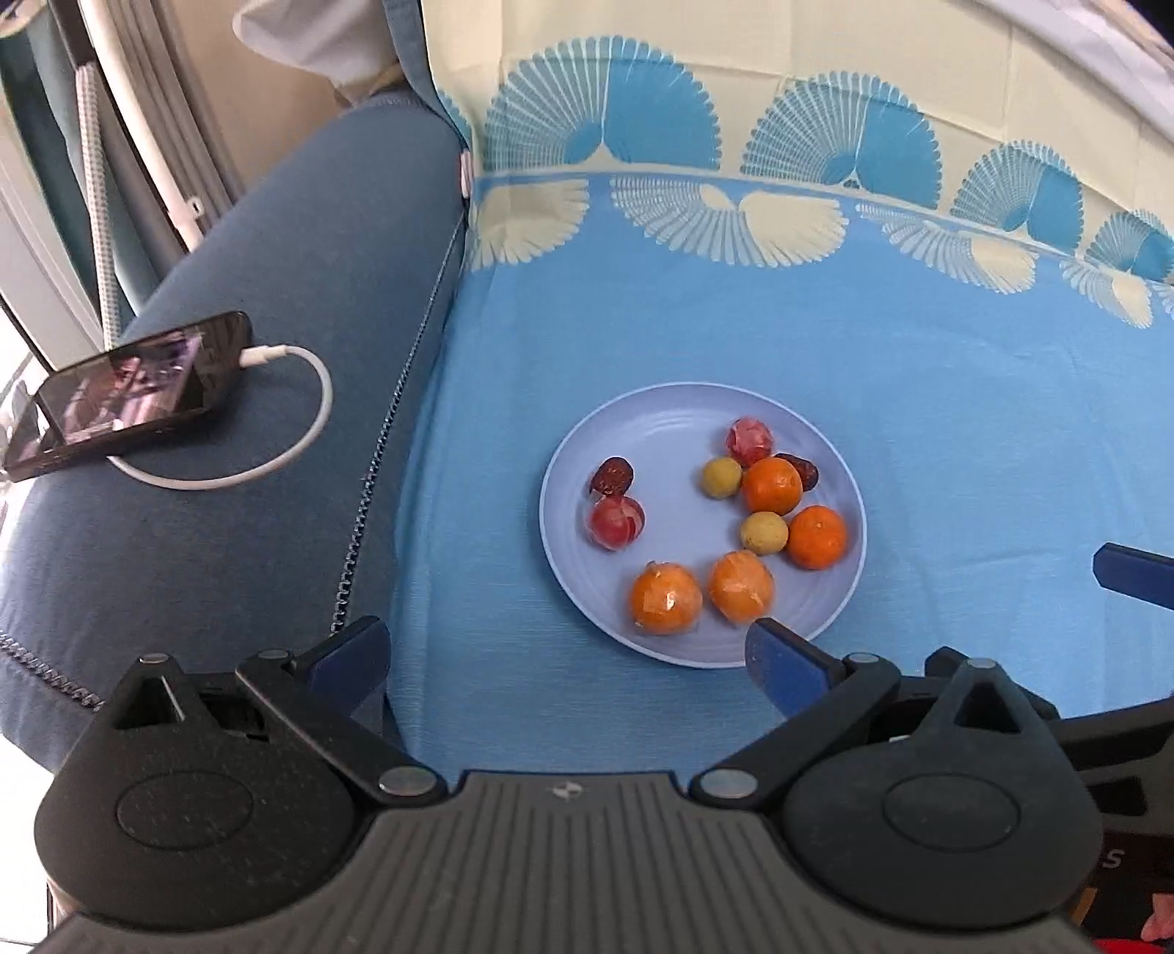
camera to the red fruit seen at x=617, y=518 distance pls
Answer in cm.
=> ~30.9cm
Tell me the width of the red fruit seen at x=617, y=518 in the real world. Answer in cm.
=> ~3.3cm
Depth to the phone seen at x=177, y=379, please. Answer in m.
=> ~0.204m
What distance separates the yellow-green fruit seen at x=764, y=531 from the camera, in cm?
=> ~30.7cm
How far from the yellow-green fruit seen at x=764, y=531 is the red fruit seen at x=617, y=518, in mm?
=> ~88mm
